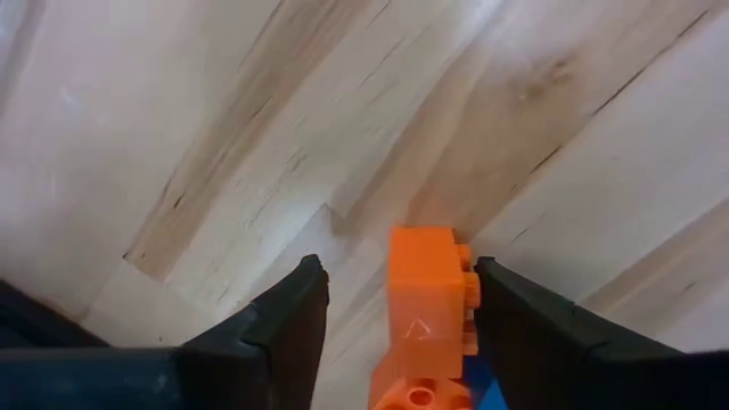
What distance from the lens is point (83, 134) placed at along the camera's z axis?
0.12 metres

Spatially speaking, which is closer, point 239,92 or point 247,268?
point 239,92

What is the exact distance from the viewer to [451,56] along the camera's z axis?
0.10 meters

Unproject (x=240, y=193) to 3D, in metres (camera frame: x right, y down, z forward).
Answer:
(-0.042, -0.005, 0.122)

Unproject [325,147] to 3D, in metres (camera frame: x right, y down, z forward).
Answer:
(-0.013, -0.019, 0.112)

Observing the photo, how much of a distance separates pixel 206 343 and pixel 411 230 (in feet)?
0.24

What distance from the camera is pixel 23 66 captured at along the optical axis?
0.369ft

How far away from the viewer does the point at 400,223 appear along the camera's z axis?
120 mm

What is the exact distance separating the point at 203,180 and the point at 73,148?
0.149 feet

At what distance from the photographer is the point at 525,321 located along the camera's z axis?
0.244 feet

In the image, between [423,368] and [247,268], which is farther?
[247,268]

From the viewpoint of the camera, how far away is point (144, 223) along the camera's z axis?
0.13 m

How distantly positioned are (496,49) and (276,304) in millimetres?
84

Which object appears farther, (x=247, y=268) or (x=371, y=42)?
(x=247, y=268)

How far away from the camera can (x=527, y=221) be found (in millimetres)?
115

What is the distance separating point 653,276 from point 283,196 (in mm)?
122

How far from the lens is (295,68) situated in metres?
0.10
